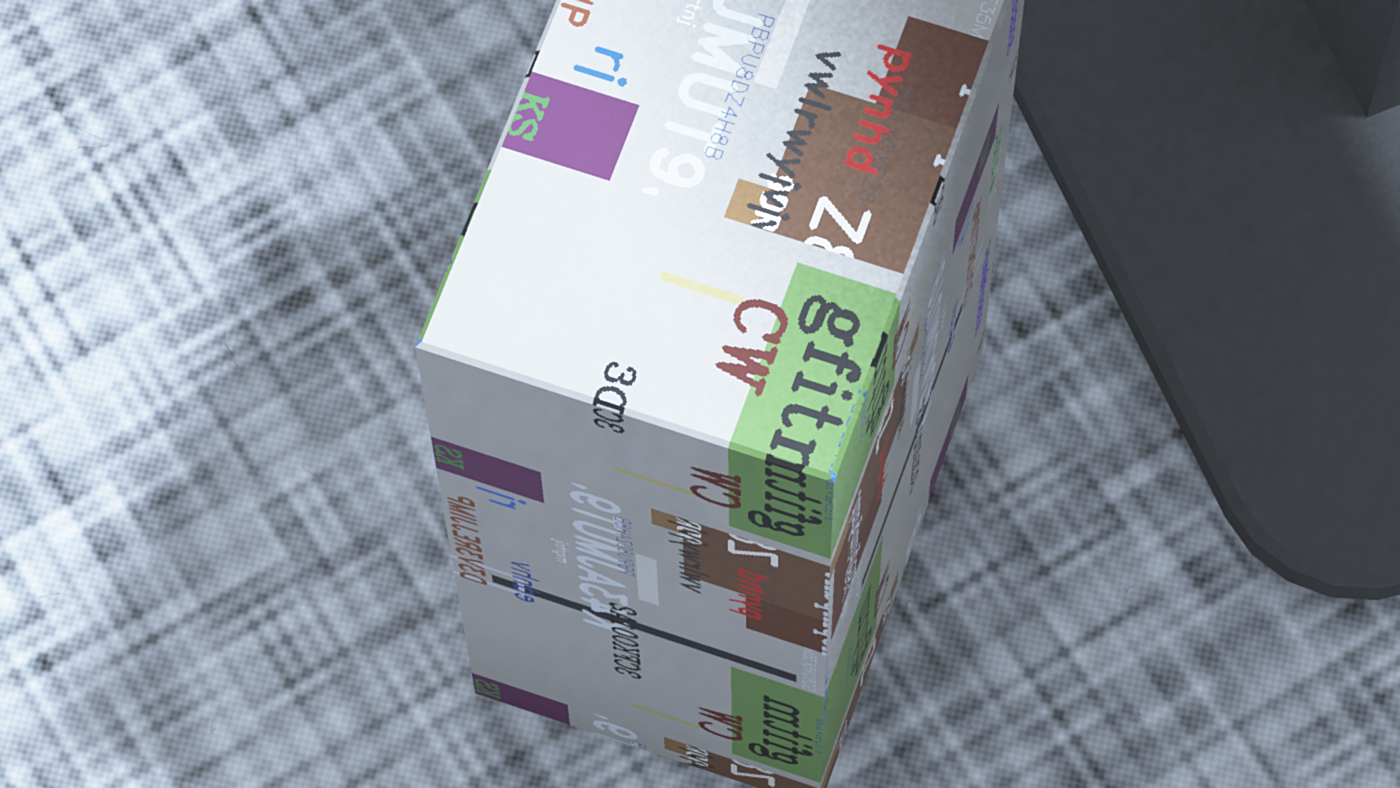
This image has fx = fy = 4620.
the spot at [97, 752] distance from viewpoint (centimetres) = 79.9
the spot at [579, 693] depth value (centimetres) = 78.0
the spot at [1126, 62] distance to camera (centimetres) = 83.6
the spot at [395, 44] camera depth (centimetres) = 85.0
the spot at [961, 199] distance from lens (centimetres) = 70.1
